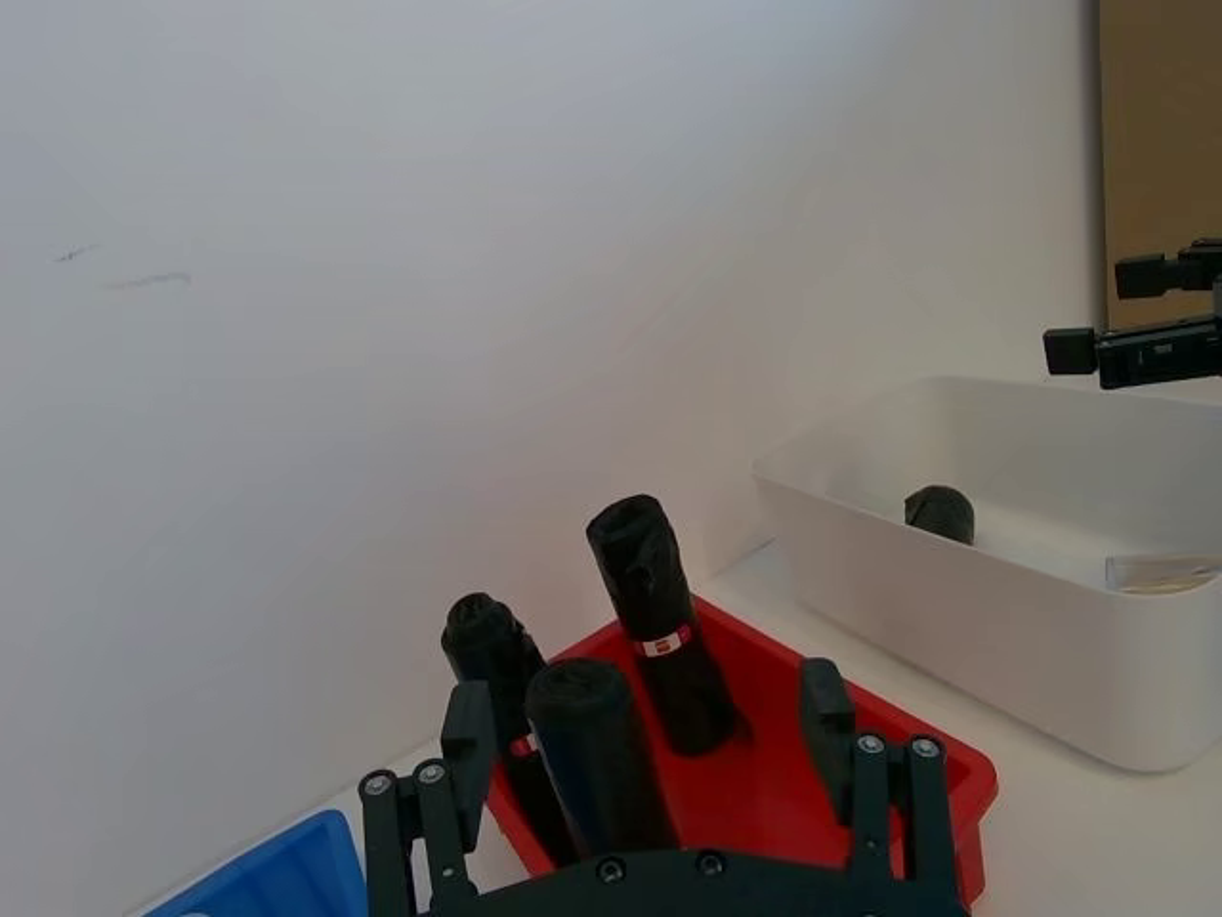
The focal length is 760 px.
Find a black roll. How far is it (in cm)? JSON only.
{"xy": [631, 535], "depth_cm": 39.3}
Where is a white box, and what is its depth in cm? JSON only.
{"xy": [1075, 478], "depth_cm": 52.3}
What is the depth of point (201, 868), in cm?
47.8
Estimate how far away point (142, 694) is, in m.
0.443
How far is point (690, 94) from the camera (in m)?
0.549
